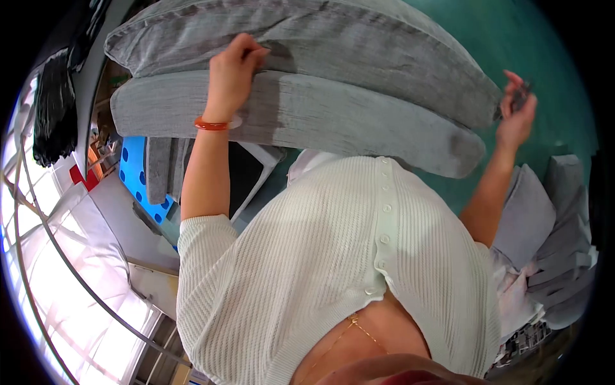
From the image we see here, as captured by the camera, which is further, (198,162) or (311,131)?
(311,131)

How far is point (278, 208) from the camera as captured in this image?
23.4 cm

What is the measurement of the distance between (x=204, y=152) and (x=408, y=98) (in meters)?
0.35

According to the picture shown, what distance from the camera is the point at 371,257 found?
0.592ft

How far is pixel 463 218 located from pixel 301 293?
0.35m

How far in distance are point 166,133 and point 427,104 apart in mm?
493

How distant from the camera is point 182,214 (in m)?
0.28

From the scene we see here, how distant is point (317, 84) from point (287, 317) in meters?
0.29

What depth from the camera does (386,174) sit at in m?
0.26

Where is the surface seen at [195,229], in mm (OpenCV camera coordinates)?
(-155, 40, 246)

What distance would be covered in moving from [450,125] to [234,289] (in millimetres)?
443

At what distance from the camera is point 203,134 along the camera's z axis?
23.5 cm

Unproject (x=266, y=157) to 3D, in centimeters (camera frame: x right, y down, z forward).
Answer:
(-21.6, -24.6, 109.0)

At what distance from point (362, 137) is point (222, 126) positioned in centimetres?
22.7

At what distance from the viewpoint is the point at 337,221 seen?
0.20 m

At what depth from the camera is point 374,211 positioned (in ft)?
0.69

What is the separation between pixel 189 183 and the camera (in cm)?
25.9

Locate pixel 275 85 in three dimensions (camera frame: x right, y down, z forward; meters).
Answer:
(-0.043, -0.169, 0.252)

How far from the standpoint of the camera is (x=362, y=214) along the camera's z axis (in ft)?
0.68
